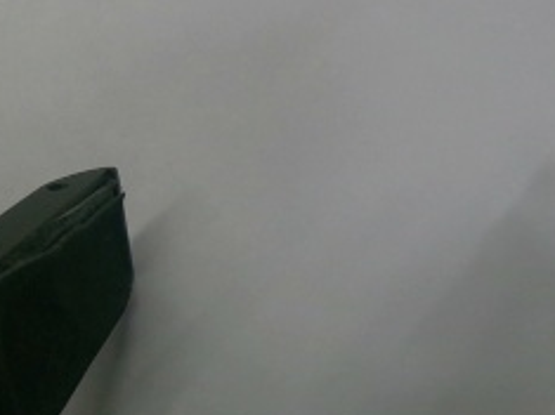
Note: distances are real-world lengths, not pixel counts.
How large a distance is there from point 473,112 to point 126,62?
0.085 metres

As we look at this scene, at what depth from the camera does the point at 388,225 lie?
0.355 ft

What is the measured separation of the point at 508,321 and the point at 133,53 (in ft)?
0.348

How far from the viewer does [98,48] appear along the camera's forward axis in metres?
0.131

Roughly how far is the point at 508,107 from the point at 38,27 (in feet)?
0.387

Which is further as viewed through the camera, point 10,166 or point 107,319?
point 10,166

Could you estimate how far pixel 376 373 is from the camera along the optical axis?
0.094m

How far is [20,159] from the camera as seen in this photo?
0.119 m

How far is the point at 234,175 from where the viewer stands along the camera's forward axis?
0.115 m

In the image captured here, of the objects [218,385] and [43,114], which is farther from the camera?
[43,114]

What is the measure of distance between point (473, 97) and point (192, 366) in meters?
0.087

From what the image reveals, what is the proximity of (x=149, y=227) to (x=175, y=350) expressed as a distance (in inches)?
1.05

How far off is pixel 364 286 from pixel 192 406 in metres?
0.039

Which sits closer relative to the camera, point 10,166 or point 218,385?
point 218,385

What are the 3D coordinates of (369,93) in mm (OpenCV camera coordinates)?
(22, -28, 122)

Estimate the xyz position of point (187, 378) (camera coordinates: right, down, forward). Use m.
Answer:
(-0.016, 0.032, 0.097)

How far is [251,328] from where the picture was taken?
100mm

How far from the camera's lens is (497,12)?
0.129 meters

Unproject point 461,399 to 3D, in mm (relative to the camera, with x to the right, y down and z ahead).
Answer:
(34, 35, 91)

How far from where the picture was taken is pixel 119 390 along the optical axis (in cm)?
9.7

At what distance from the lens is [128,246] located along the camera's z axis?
0.103 meters
